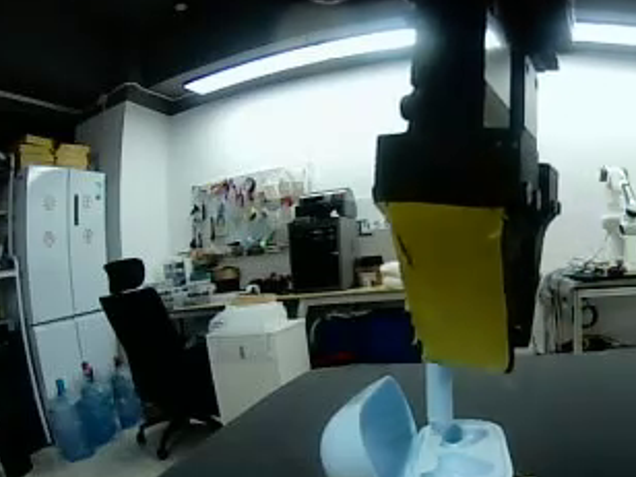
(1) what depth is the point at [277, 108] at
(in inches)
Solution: 142in
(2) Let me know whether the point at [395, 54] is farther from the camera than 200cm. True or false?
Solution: True
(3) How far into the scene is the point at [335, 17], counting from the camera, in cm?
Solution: 298cm
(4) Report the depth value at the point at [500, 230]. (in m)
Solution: 0.07m
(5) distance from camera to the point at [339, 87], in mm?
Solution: 3414mm
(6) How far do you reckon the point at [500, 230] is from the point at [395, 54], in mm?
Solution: 3548mm
